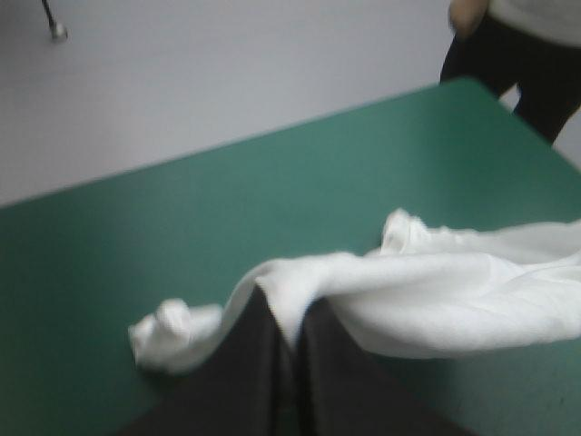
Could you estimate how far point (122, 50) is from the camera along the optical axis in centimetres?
217.2

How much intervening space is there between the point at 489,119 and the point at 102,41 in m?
1.969

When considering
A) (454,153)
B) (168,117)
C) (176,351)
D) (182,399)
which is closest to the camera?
(182,399)

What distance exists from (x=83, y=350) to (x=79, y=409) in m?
0.067

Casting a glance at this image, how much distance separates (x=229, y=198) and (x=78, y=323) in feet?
0.882

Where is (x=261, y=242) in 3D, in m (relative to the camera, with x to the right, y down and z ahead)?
(-0.036, 0.068, 0.651)

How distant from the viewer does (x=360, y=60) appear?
214.3cm

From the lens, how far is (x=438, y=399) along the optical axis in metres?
0.509

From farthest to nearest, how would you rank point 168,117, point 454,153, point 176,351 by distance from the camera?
point 168,117 → point 454,153 → point 176,351

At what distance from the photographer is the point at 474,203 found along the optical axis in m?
0.709

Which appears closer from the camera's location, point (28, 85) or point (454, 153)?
point (454, 153)

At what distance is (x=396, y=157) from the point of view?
772mm

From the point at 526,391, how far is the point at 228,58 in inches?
75.87

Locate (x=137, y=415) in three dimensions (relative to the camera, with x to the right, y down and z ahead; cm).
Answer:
(-16.4, 24.2, 49.9)

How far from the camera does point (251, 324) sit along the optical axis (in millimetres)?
92

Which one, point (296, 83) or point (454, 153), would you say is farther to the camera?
point (296, 83)

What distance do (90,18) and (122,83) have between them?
1.942ft

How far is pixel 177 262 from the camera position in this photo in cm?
62.6

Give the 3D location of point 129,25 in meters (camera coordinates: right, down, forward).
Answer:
(-0.801, -0.865, 2.304)

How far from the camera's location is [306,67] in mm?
2104

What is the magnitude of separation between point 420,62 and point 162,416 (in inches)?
89.65

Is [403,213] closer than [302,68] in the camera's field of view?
Yes

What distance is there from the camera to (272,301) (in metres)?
0.102
